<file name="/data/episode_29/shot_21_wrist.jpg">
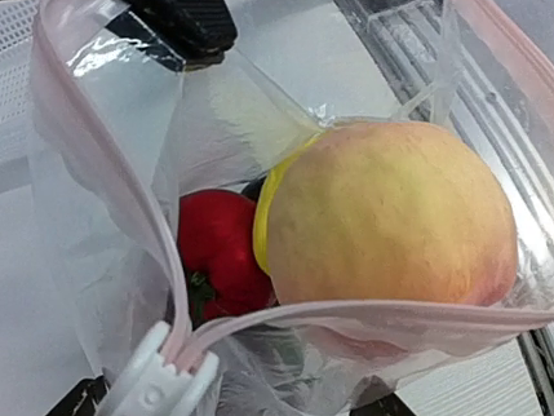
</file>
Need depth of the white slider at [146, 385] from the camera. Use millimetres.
69 millimetres or so.
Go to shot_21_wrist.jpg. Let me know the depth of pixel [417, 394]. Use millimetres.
The camera is 363 millimetres from pixel [417, 394].
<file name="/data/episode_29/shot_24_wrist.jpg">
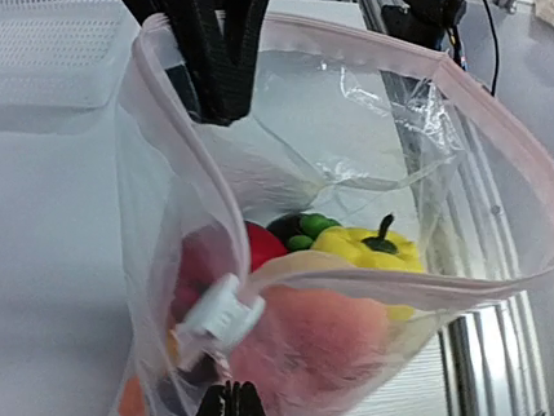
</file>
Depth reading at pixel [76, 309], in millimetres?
Close to 392 millimetres.
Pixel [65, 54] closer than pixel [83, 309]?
No
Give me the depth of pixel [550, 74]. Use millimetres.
The camera is 642 millimetres from pixel [550, 74].
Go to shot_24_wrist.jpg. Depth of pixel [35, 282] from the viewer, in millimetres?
Looks like 398 millimetres.
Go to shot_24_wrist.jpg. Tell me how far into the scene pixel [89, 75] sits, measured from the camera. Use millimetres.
Looks like 425 millimetres.
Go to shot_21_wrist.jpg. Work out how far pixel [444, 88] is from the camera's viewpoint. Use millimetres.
About 468 millimetres from the camera.
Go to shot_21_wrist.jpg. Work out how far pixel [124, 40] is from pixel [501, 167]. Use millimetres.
The distance is about 433 millimetres.
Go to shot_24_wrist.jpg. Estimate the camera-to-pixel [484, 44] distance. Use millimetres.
Roughly 651 millimetres.
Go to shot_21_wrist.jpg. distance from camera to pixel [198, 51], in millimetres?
Close to 88 millimetres.
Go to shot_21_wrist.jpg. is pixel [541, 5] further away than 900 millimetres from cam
No
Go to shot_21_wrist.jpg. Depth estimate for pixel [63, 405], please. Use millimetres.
Estimated at 76 millimetres.
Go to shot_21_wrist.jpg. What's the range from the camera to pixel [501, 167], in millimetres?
Looks like 422 millimetres.
